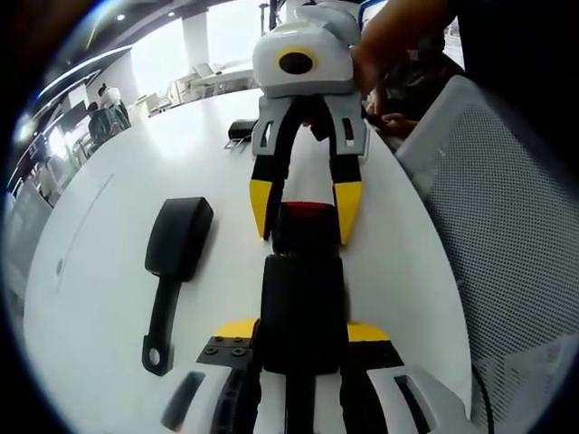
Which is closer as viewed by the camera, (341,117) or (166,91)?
(341,117)

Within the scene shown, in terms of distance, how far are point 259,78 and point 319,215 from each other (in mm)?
126

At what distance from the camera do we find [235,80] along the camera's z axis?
1.866 meters

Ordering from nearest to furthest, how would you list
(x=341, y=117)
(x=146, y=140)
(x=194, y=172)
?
(x=341, y=117), (x=194, y=172), (x=146, y=140)

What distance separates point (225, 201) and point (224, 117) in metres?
0.265

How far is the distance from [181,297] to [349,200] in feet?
0.490

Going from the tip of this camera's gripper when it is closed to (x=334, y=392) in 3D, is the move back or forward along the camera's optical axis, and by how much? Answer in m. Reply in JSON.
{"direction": "back", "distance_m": 0.030}

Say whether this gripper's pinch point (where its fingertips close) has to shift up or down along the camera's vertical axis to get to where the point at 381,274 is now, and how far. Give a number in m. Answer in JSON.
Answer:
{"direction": "up", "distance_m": 0.025}

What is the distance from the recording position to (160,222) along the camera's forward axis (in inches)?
5.10

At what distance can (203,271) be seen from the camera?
137 mm

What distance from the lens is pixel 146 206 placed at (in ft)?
0.592

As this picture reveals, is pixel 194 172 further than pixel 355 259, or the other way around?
pixel 194 172

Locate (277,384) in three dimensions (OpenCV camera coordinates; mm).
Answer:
(-14, 94, 90)

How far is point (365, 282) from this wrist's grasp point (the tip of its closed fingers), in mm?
53

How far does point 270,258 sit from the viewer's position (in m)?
0.116

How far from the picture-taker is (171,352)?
97 mm

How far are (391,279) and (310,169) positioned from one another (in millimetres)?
144

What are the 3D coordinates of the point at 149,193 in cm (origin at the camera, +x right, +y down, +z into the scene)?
(-19.8, -4.9, 19.4)

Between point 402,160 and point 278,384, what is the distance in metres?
0.314

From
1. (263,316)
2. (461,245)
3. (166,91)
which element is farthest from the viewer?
(166,91)

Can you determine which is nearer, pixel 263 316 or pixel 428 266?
pixel 263 316

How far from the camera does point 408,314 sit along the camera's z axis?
117 mm

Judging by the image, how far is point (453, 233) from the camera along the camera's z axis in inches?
6.69

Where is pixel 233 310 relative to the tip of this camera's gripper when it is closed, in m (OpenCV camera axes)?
(-0.049, -0.003, 0.005)

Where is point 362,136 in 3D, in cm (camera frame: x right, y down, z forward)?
(4.9, -7.3, 13.1)

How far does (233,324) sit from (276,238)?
0.218 feet

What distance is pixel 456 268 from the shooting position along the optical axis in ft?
0.514
